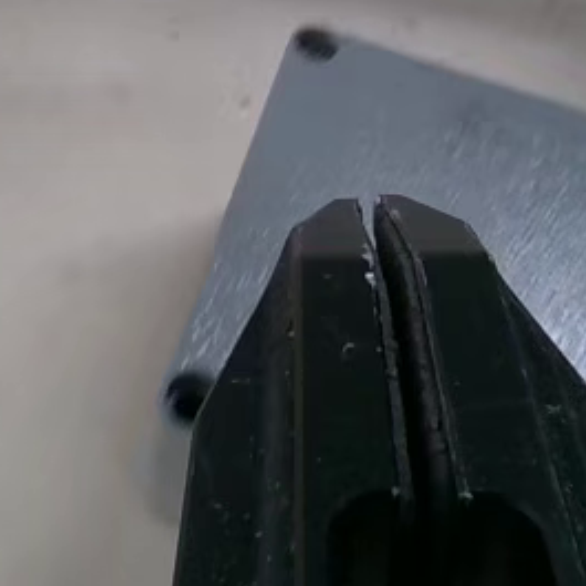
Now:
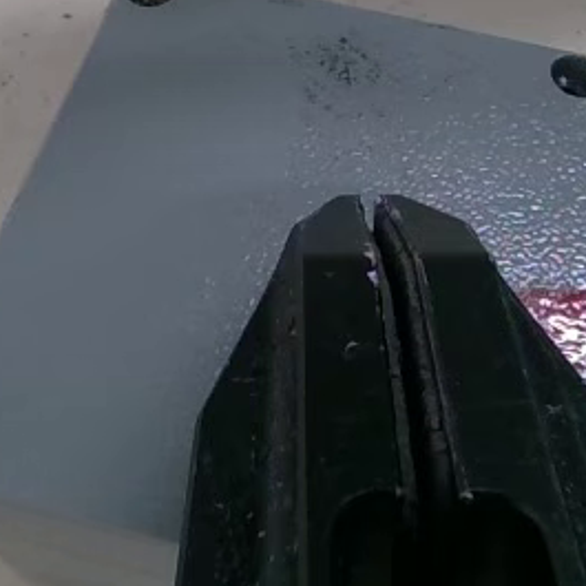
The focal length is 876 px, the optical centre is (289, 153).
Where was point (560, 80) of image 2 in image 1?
out of view
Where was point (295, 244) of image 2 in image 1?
on the gripper
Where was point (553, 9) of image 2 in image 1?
out of view
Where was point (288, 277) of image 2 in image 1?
on the gripper
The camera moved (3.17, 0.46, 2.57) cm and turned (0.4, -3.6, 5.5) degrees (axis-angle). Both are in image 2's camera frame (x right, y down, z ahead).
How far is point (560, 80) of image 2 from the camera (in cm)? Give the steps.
In image 1: out of view, so can't triangulate
Estimated depth ≈ 12.5 cm
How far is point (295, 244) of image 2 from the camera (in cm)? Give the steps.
In image 1: it moves with the camera, so can't triangulate
Estimated depth ≈ 8.6 cm
